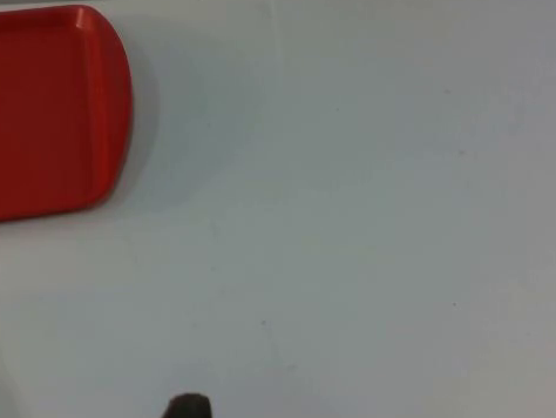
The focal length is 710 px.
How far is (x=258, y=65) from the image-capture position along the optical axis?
0.646m

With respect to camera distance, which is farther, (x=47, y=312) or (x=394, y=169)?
(x=394, y=169)

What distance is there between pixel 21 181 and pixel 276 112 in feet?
0.696

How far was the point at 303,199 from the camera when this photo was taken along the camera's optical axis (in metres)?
0.536

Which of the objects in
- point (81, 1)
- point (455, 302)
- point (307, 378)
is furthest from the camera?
point (81, 1)

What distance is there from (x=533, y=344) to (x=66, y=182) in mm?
348

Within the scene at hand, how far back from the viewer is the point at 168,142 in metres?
0.576

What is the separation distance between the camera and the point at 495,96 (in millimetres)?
619

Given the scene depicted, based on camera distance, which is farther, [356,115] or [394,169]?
[356,115]

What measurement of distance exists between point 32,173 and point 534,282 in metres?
0.373

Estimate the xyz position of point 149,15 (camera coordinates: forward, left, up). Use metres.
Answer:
(0.697, 0.124, 0.185)

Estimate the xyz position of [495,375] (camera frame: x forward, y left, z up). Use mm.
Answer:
(439, -132, -101)

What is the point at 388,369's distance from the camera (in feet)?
1.443

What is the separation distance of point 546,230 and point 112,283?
1.004 feet

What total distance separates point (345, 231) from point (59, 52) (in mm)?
323

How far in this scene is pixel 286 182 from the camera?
0.547m

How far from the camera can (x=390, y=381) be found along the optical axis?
434mm

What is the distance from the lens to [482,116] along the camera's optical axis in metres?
0.601

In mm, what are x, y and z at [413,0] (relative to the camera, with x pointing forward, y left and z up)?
(718, -131, 202)

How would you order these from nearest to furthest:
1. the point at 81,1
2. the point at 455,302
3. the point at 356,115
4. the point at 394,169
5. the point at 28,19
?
the point at 455,302
the point at 394,169
the point at 356,115
the point at 28,19
the point at 81,1

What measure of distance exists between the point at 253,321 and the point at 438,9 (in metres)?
0.397

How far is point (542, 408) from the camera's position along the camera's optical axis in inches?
16.73

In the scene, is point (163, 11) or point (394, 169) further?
point (163, 11)
